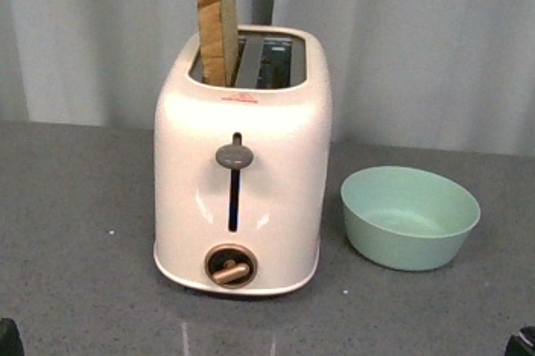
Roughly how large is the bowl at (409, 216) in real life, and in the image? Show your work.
Actual size ≈ 11.5 cm
Edges: (345, 218), (479, 218)
Apparent size = 479 - 345 = 134 px
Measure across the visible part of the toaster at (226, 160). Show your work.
Actual size ≈ 12.3 cm
Edges: (154, 160), (327, 160)
Apparent size = 327 - 154 = 173 px
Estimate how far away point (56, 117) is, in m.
0.771
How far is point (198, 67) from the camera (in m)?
0.473
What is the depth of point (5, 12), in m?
0.713
